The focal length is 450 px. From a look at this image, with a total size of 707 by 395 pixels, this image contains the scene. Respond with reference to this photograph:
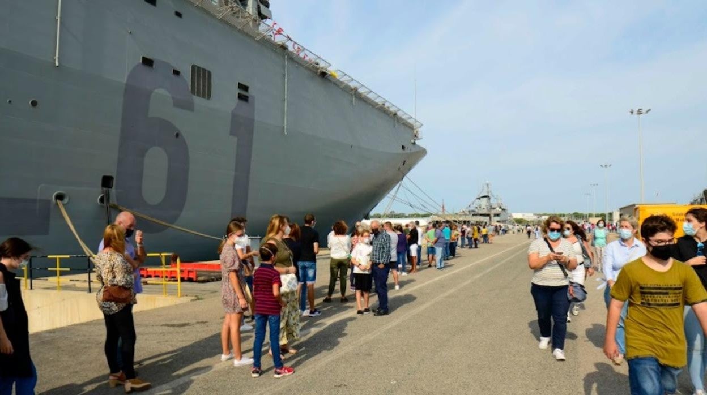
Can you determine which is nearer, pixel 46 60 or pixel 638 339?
pixel 638 339

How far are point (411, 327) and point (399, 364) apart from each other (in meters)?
1.90

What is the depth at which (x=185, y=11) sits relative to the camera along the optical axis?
1538cm

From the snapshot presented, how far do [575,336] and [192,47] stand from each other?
14.3m

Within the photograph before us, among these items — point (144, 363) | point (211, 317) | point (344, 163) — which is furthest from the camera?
point (344, 163)

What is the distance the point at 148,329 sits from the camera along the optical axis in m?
7.22

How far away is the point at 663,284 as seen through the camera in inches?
118

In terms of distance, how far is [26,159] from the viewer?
11.0 m

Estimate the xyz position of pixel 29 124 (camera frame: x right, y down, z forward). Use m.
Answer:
(-7.85, -1.76, 10.94)

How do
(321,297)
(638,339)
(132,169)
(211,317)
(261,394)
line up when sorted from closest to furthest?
(638,339), (261,394), (211,317), (321,297), (132,169)

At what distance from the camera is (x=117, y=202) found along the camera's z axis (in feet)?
42.5

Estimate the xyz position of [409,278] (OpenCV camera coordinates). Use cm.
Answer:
(174, 250, 1396)

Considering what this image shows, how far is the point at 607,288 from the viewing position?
608 centimetres

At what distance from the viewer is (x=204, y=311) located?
8523 mm

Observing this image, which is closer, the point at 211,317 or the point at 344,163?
the point at 211,317

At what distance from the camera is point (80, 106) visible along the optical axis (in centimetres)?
1196

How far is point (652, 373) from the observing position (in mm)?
2924

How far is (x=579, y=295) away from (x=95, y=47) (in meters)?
13.0

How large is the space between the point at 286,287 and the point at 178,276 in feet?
17.4

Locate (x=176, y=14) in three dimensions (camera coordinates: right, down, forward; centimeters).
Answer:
(-587, -607, 1495)

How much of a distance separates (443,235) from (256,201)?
24.7 ft

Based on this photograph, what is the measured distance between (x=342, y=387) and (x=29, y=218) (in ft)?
34.4

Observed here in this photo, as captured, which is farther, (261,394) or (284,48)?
(284,48)
